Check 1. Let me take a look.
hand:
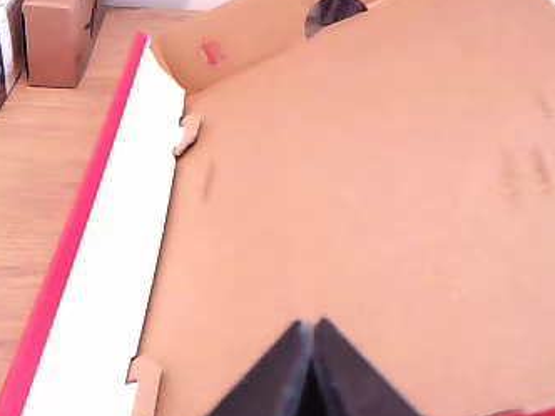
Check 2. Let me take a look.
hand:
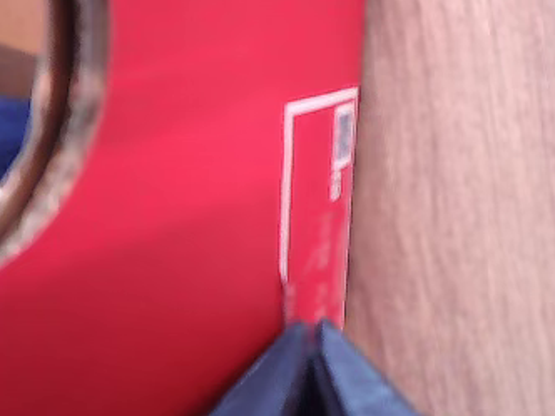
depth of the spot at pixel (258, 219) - 11.1cm
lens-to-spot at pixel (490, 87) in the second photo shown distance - 15.1cm
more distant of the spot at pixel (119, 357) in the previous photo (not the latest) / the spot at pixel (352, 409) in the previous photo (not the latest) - the spot at pixel (119, 357) in the previous photo (not the latest)
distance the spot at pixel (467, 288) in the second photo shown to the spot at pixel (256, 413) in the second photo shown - 7.6cm
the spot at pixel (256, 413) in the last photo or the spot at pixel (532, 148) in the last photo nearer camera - the spot at pixel (256, 413) in the last photo
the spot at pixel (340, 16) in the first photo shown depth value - 47.9cm
